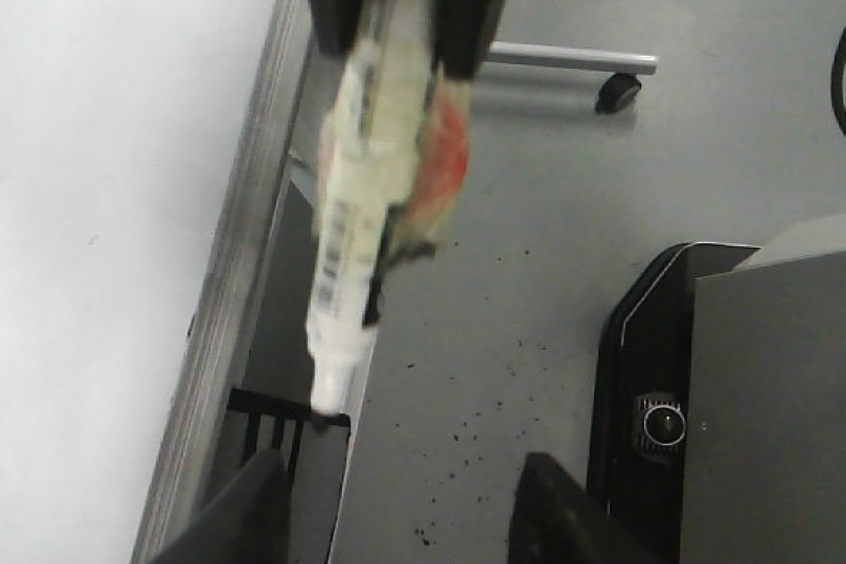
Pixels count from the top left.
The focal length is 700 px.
Teleop check — nudging the hand 30 centimetres forward, would it still be short of the whiteboard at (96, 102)? (Y/N) -> N
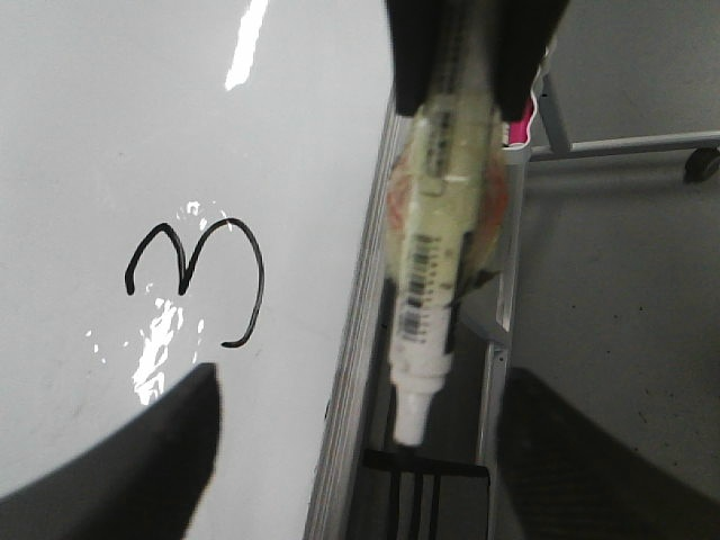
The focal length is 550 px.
Teleop check — nudging the hand 36 centimetres forward, would it still be short of the whiteboard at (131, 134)? (Y/N) -> N
